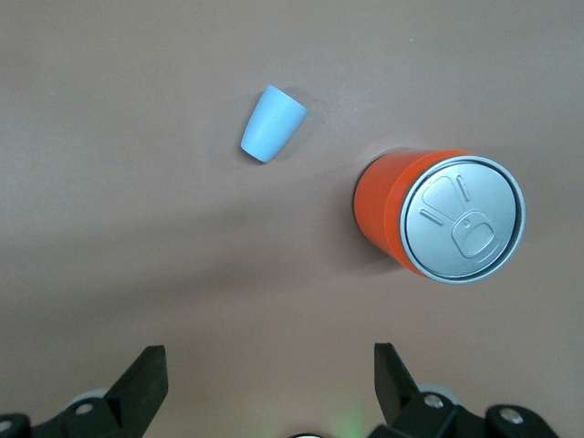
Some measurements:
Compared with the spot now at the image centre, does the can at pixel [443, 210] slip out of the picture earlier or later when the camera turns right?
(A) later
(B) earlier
A
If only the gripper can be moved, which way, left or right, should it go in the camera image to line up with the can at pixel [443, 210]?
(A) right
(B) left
A
